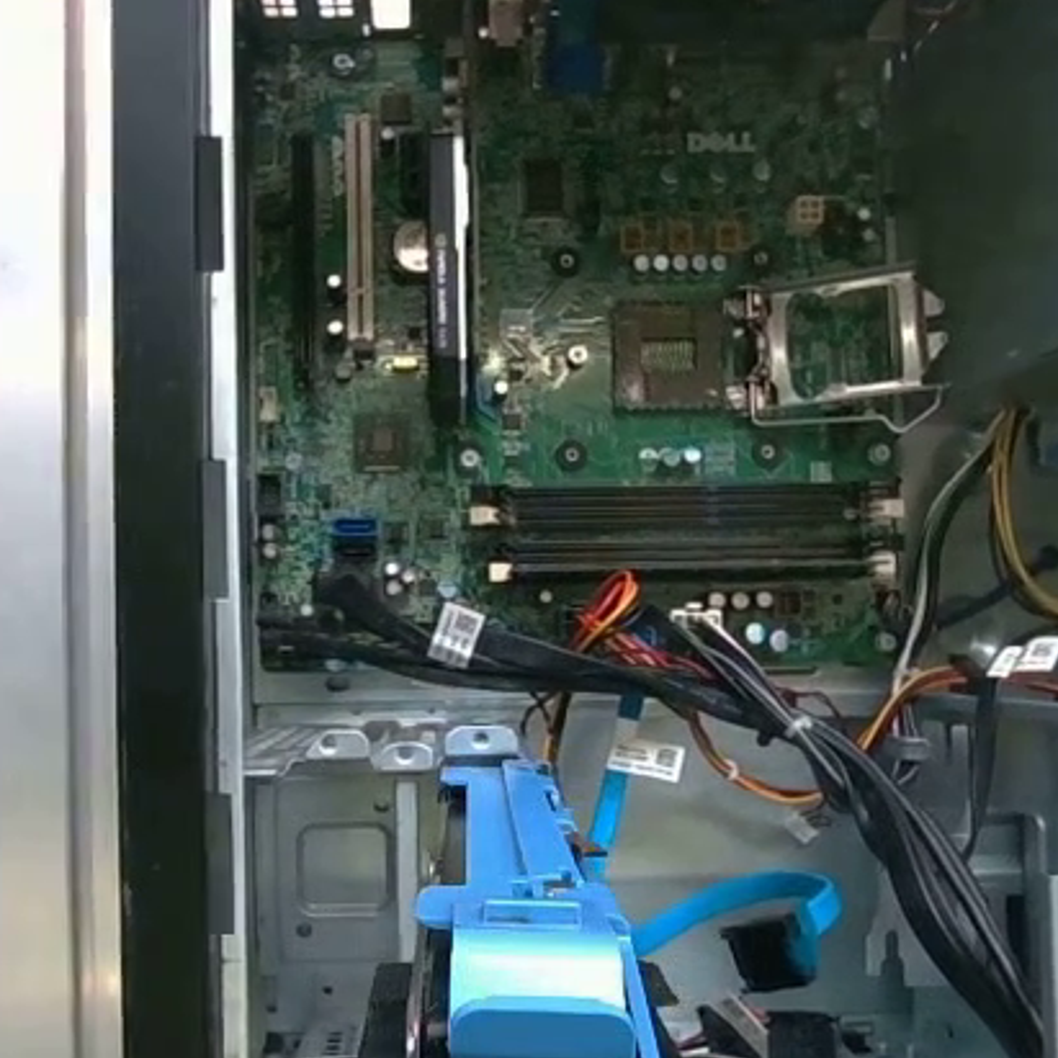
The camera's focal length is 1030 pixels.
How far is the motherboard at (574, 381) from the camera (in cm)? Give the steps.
Physical span ≈ 21.2 cm
Edge pixels: (574, 50), (574, 608)
Apparent span = 608 - 50 = 558 px
Depth = focal length · physical span / apparent span = 1030 · 21.2 / 558 = 39.1 cm
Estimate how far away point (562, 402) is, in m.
0.389
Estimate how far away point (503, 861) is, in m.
0.156
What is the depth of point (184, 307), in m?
0.230
